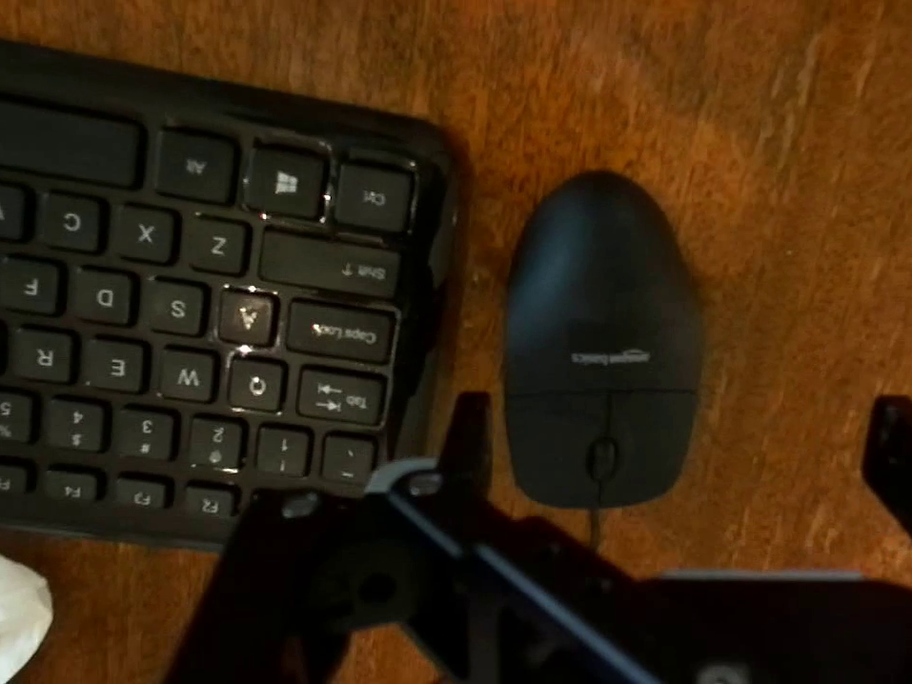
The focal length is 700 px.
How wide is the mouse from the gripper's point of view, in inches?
2.3 inches

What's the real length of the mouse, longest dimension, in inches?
4.1 inches

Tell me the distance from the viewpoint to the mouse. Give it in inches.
7.7 inches

